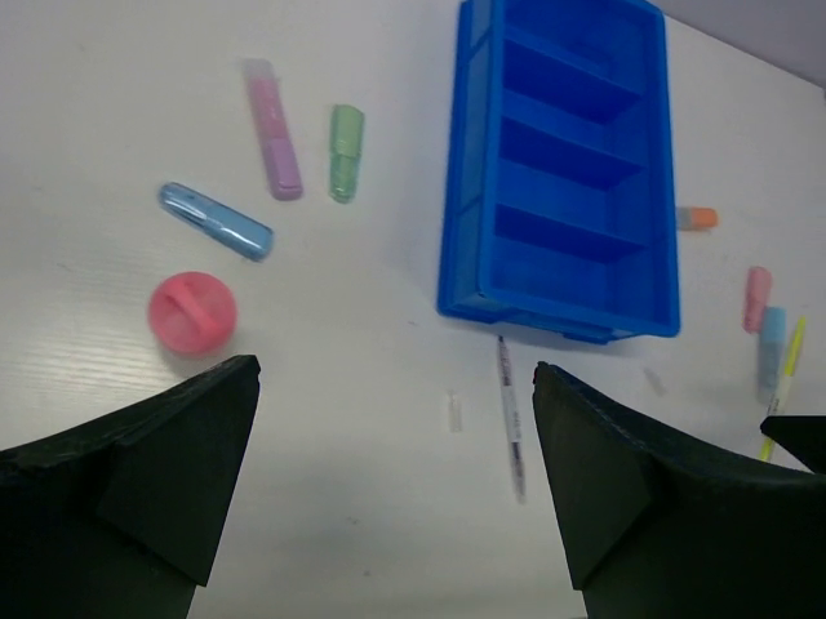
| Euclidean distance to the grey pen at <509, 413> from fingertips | 0.315 m |
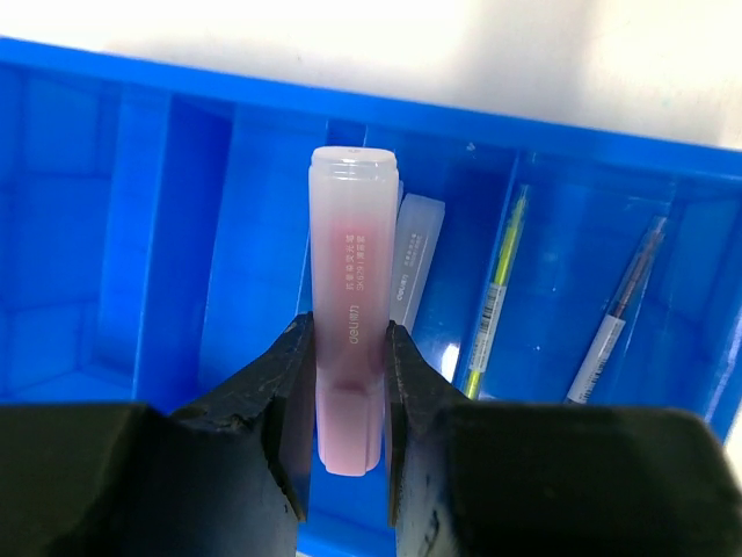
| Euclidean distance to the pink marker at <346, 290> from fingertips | 0.024 m |
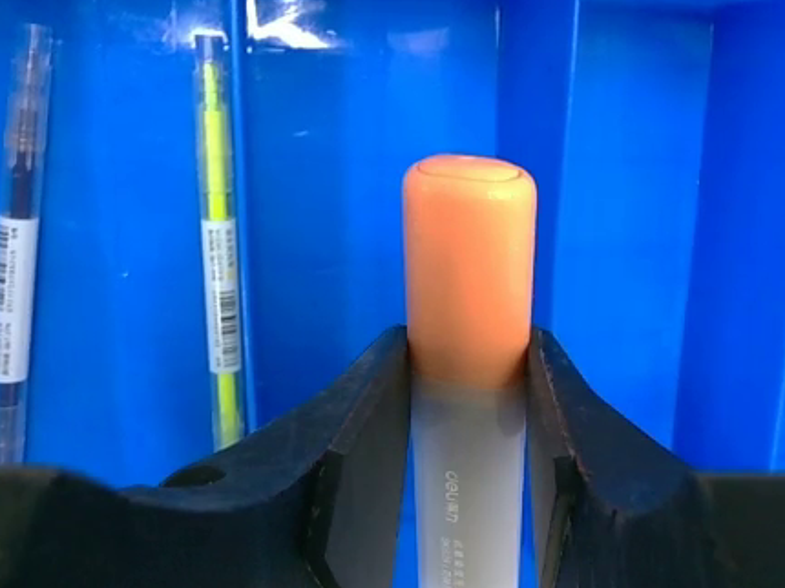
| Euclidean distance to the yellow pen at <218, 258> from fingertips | 0.101 m |
